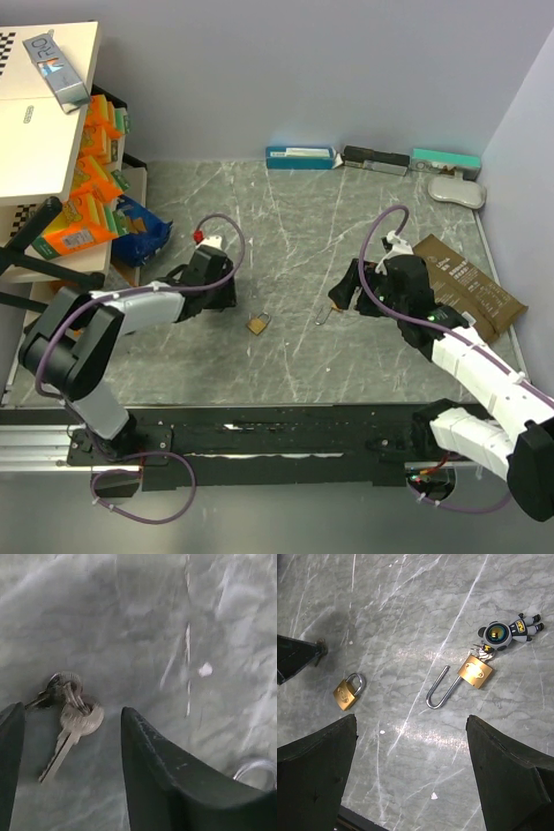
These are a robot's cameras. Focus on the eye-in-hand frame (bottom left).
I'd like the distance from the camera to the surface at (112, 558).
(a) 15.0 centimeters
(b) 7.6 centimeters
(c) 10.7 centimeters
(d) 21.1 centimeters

a

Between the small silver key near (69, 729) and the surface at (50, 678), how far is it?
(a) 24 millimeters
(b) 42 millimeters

a

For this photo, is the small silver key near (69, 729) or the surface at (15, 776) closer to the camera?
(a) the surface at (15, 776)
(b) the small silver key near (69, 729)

a

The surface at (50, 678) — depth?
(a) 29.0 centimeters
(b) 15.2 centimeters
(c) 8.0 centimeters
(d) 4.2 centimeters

b

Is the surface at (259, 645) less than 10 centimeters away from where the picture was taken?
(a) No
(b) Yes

a

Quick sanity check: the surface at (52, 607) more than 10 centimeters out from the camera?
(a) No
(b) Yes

b

